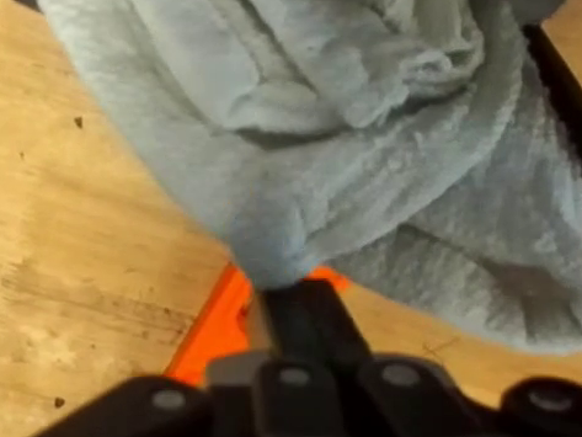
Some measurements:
The distance of point [478, 417] from the towel located at [324, 37] is about 7.2 centimetres.
From the viewpoint of this photo, point [265, 260] is 16.0 centimetres away.
Of point [478, 417] and the towel located at [324, 37], the one nearer the lens is point [478, 417].
Comparing how far point [52, 387] and point [111, 0] are from the camera, the nearer is point [111, 0].
